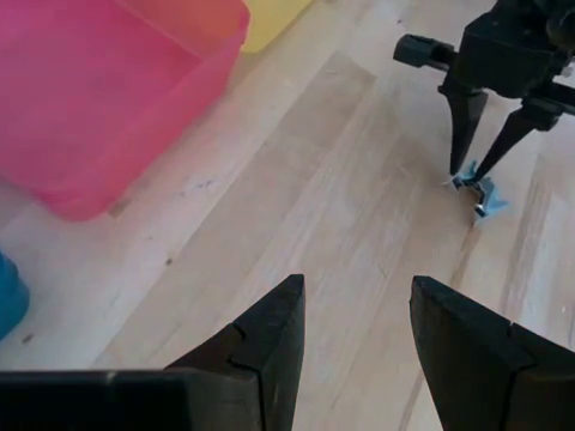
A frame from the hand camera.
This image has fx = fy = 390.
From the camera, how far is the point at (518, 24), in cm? 24.3 centimeters.
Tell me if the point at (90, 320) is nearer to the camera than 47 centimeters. Yep.
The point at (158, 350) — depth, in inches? 9.3 inches.
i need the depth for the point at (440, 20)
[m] 0.437 meters.
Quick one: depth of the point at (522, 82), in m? 0.245 meters.
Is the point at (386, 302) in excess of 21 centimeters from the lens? Yep.
